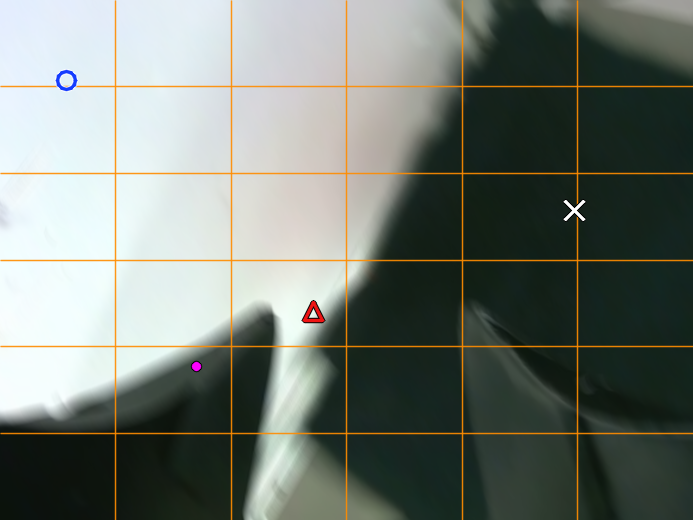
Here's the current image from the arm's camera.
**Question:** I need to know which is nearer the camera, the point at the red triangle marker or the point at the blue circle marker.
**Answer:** The point at the blue circle marker.

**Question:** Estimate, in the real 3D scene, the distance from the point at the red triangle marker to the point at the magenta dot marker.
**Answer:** 24 cm.

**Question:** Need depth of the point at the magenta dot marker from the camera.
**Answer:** 10 cm.

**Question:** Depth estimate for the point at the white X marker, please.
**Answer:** 23 cm.

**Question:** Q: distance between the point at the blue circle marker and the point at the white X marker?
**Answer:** 23 cm.

